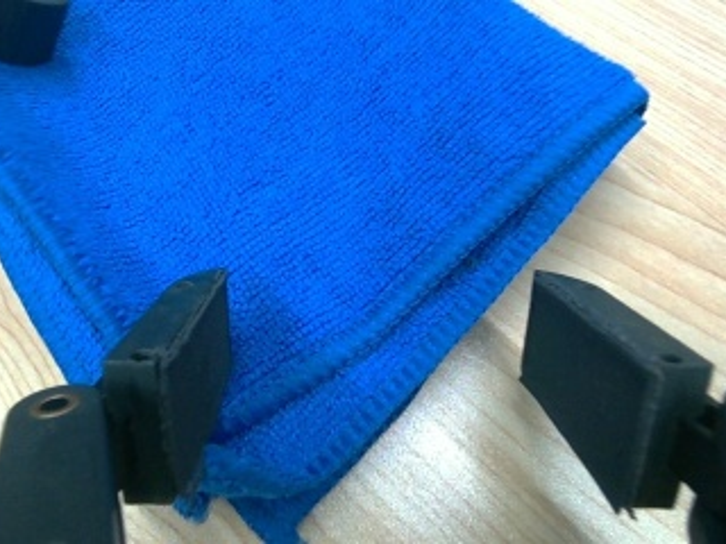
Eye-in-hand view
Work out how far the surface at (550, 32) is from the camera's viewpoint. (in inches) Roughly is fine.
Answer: 5 inches.
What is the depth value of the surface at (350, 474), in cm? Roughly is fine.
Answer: 10 centimeters.
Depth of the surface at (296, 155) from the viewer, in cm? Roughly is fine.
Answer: 11 centimeters.
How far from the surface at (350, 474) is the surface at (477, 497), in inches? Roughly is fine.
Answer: 1 inch.
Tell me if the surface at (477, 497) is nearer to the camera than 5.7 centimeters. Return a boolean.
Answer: False
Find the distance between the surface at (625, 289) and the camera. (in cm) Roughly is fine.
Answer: 12 centimeters.
